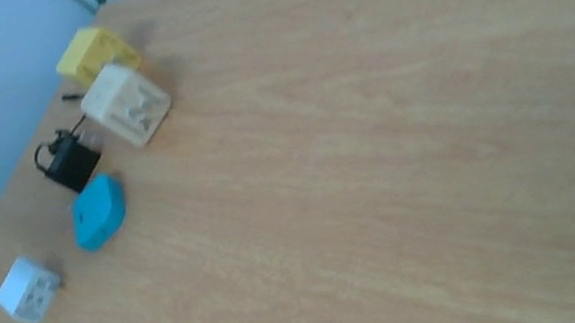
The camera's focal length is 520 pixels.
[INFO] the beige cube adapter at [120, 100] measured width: 7.3 cm
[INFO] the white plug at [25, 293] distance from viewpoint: 47.7 cm
